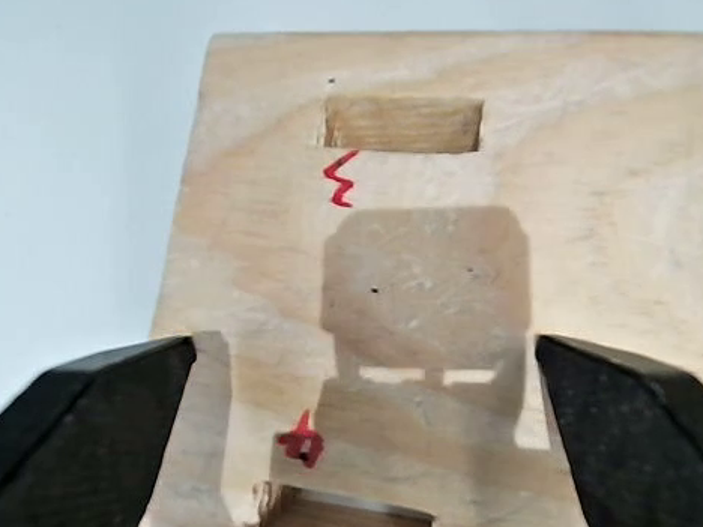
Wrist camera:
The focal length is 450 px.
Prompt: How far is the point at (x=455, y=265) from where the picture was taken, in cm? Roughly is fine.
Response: 11 centimeters

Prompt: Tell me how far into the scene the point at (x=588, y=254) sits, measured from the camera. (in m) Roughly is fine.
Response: 0.10 meters

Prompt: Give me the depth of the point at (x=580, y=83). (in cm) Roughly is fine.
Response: 12 centimeters

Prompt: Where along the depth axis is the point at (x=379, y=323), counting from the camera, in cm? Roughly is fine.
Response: 10 centimeters

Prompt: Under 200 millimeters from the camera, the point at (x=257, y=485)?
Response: Yep

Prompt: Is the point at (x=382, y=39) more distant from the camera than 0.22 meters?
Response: Nope

